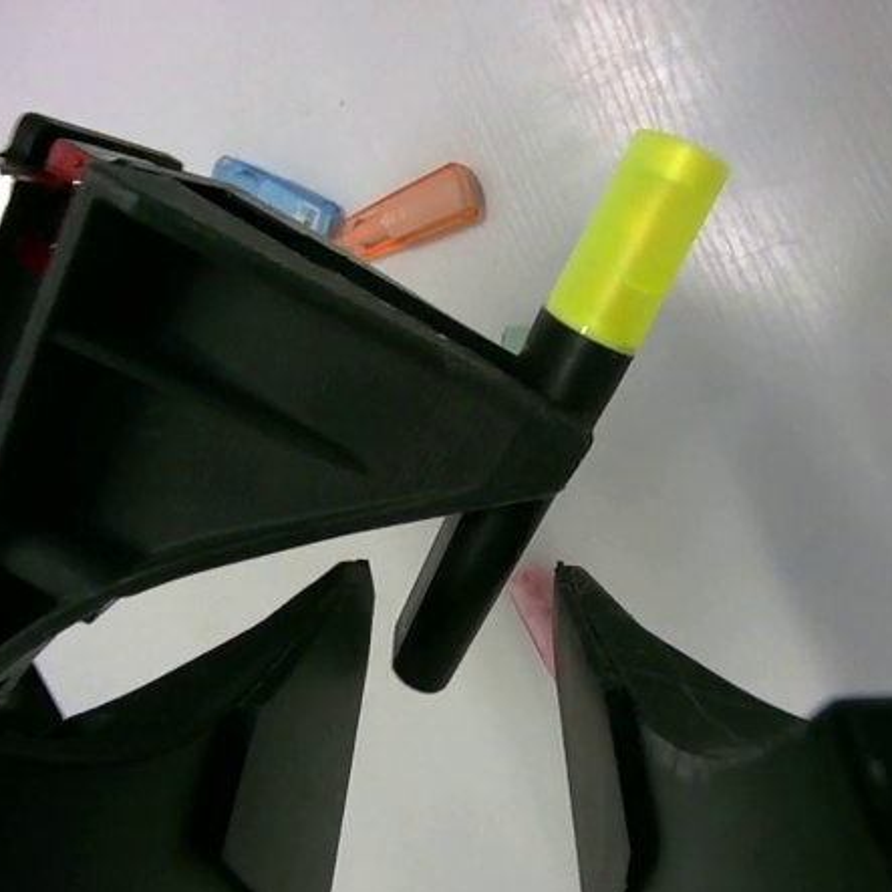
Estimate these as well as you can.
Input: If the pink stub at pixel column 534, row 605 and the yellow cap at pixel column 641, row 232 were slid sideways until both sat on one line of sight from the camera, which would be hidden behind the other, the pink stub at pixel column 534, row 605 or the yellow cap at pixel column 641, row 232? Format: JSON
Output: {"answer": "the pink stub"}
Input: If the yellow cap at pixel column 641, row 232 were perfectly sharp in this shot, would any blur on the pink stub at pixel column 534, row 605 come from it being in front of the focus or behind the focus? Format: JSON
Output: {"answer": "behind the focus"}
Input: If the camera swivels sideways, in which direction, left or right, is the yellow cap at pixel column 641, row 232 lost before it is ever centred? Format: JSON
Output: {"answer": "left"}
